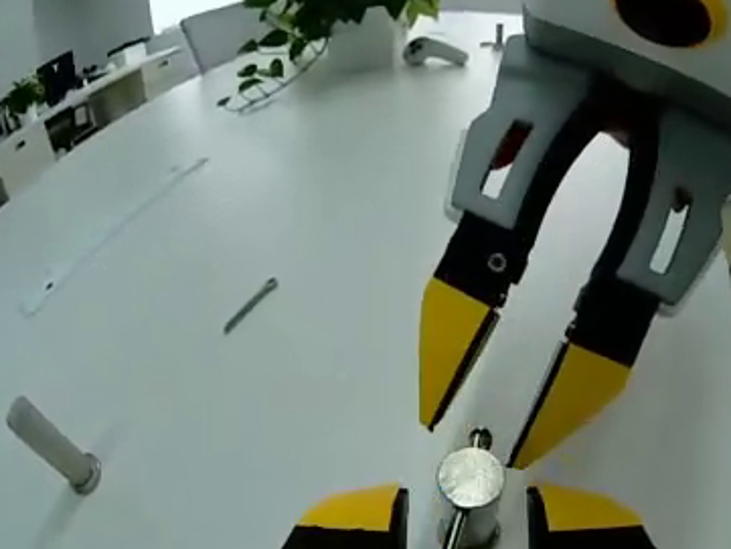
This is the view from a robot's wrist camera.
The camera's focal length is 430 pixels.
camera-to-pixel (x=219, y=446) distance - 20 centimetres
z offset pixel (x=167, y=317) from pixel (x=389, y=507) - 20 centimetres
3D dist pixel (x=219, y=446) to pixel (x=727, y=116) - 25 centimetres
extra depth of pixel (x=268, y=355) over pixel (x=727, y=116) - 16 centimetres
camera range to pixel (x=594, y=75) - 11 centimetres
pixel (x=205, y=250) depth estimate - 35 centimetres
3D distance between pixel (x=389, y=507) and pixel (x=594, y=75) - 13 centimetres
Distance (pixel (x=268, y=355), pixel (x=167, y=317)) - 10 centimetres
